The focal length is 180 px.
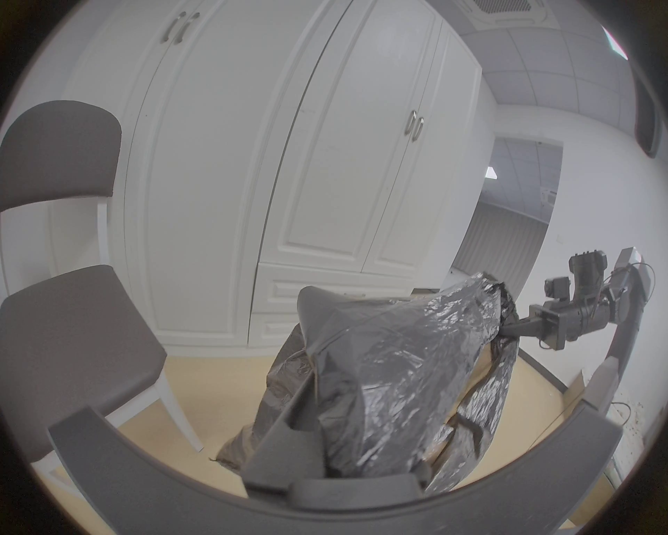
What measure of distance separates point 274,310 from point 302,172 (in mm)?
457

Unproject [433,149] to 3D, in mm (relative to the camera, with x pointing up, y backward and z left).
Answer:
(492, -601, -414)

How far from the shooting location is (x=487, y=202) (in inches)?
169.81

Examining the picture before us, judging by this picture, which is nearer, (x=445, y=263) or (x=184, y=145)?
(x=184, y=145)

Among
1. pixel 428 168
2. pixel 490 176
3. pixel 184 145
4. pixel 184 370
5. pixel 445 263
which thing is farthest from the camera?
pixel 490 176

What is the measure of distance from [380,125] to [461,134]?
51.4 centimetres

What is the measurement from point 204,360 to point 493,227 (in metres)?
6.643

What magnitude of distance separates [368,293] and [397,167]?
20.15 inches

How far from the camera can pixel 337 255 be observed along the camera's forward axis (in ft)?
2.096

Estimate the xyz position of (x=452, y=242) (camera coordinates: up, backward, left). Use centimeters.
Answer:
(33.0, -204.5, -152.6)

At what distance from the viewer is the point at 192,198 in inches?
14.22

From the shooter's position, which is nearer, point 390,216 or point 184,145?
point 184,145

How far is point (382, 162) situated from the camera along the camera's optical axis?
21.48 inches

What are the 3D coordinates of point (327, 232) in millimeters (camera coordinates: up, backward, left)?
(117, -581, 18)

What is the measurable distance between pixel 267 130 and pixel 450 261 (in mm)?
2555

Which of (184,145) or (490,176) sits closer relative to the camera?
(184,145)

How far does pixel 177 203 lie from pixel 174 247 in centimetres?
12.1

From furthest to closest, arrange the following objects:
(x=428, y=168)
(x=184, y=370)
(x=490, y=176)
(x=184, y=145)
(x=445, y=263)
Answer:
(x=490, y=176)
(x=445, y=263)
(x=428, y=168)
(x=184, y=370)
(x=184, y=145)

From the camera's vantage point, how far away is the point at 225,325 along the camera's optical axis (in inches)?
22.05

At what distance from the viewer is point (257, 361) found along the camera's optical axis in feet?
2.220

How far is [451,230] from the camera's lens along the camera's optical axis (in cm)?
190.8

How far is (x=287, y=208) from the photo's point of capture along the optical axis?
19.18 inches

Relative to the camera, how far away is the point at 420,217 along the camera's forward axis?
742 mm
